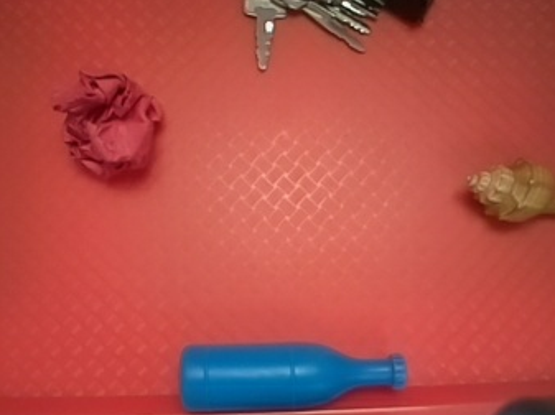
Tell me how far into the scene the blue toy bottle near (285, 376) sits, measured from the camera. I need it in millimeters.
250 mm
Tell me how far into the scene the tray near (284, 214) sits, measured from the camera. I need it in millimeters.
290 mm
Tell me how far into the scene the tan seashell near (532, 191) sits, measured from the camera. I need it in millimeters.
278 mm
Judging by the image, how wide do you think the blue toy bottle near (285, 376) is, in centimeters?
3.0 cm
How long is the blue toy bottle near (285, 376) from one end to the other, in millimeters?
108 mm
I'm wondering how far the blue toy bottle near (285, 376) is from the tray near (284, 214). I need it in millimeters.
89 mm
